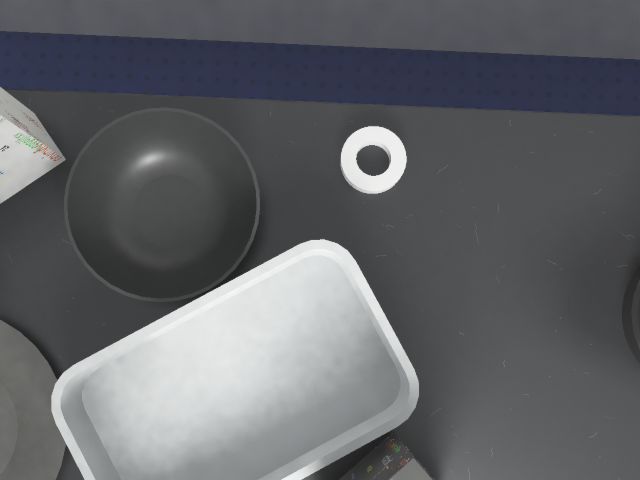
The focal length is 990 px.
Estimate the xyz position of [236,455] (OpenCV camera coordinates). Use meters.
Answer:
(-0.075, 0.194, 0.890)

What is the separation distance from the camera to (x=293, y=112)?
92.0 cm

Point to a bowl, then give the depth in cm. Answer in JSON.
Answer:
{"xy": [161, 204], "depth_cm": 90.7}

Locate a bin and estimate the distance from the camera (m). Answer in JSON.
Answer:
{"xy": [243, 379], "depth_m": 0.896}

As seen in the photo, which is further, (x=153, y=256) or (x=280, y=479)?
(x=153, y=256)

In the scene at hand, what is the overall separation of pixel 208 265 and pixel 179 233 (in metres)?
0.04

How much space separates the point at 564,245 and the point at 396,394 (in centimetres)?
20.8

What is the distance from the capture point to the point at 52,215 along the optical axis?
2.981ft

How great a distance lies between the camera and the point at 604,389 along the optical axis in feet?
2.96

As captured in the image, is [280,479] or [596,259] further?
[596,259]

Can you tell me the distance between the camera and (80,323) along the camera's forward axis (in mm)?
901

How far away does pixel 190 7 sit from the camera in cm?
159.3

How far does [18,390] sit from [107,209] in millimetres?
181

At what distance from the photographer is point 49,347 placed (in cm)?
89.9

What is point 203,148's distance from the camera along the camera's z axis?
0.90 m

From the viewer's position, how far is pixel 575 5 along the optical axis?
59.33 inches

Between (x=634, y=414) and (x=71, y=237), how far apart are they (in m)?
0.53

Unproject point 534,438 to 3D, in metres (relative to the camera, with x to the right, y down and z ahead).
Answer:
(0.195, 0.181, 0.899)
